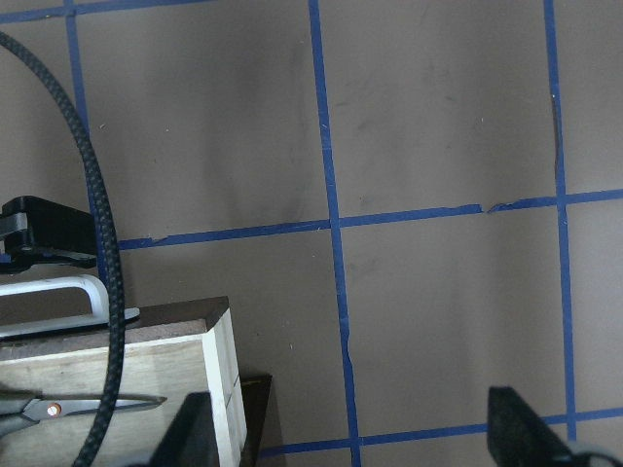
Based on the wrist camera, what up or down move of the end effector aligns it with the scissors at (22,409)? down 9.9cm
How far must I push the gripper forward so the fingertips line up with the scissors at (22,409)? 18.1cm
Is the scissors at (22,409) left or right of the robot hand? left
